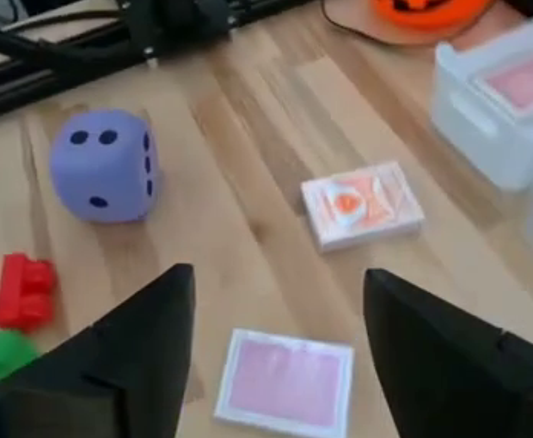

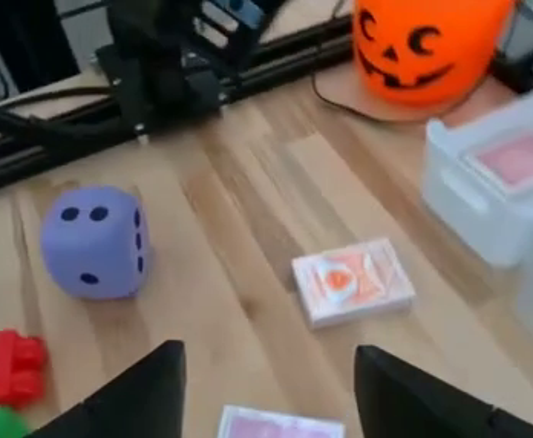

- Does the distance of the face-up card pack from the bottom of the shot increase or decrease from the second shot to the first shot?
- increase
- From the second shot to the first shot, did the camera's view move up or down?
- down
